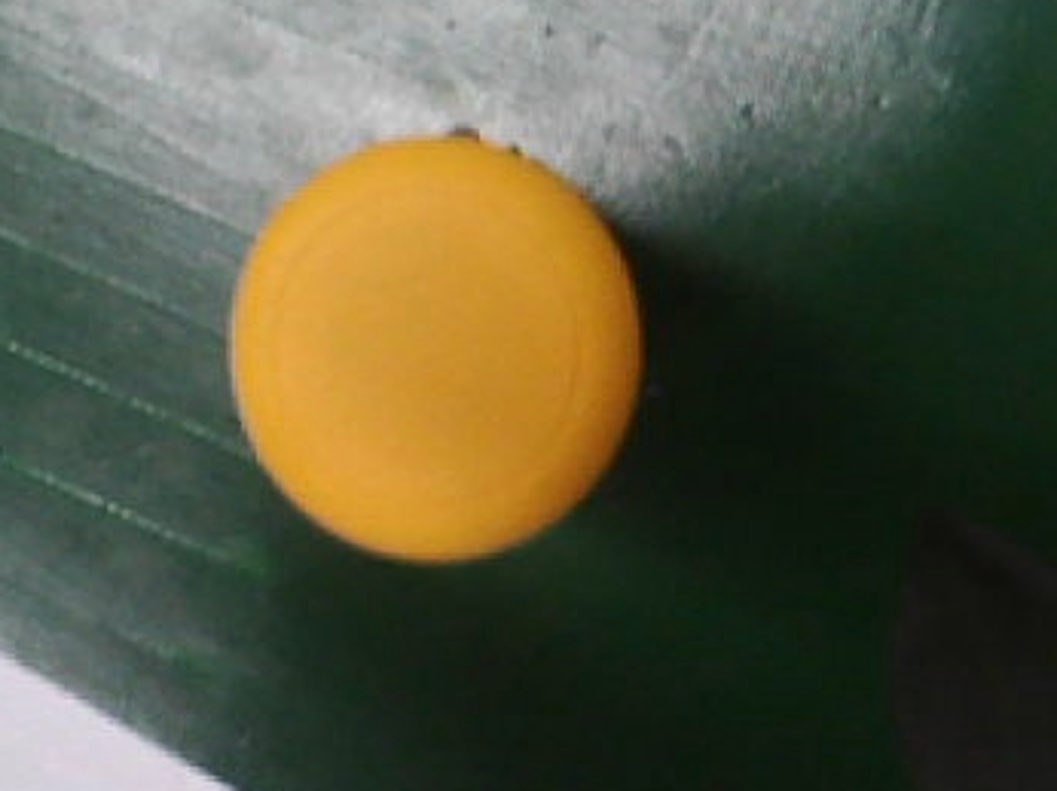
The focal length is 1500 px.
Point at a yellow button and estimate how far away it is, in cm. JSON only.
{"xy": [432, 306], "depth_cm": 14.3}
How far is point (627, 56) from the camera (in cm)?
20.6
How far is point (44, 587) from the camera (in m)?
0.22
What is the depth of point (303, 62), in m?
0.21
